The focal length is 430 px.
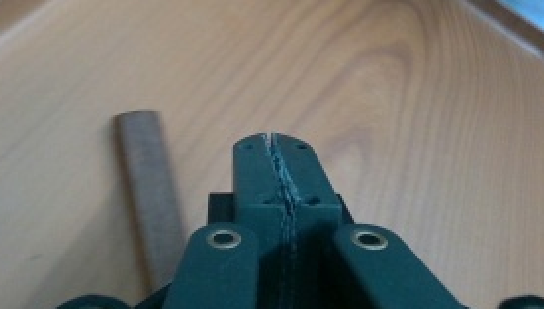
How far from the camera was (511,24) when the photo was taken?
296mm

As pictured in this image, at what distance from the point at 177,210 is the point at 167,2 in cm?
9.9

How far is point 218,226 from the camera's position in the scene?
0.238 ft

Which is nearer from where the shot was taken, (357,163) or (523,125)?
(357,163)

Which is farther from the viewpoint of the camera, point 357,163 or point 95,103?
point 357,163

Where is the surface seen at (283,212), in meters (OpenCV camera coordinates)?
(0.002, 0.010, 0.077)

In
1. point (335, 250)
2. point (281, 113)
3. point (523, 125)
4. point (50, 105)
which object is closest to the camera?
point (335, 250)

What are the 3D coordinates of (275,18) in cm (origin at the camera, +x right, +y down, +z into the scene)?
(0.2, -6.7, 21.0)

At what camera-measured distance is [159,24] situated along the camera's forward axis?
0.177 m

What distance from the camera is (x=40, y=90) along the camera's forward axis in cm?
14.1

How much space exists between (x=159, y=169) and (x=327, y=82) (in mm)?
95

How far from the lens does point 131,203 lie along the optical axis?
0.448 feet

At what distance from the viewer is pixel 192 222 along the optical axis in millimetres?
142

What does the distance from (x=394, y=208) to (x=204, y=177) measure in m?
0.081

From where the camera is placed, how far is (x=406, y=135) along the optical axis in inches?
8.13

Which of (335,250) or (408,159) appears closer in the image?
(335,250)

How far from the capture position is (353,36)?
0.228 metres

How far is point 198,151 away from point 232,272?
0.321 feet

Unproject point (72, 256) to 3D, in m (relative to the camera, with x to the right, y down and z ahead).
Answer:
(-0.058, 0.030, 0.121)

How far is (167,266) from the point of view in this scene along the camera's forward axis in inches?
5.14

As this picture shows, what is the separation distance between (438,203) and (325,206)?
132 mm

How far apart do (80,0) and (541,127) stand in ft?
0.825

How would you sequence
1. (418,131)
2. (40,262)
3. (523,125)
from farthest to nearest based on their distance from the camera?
(523,125), (418,131), (40,262)
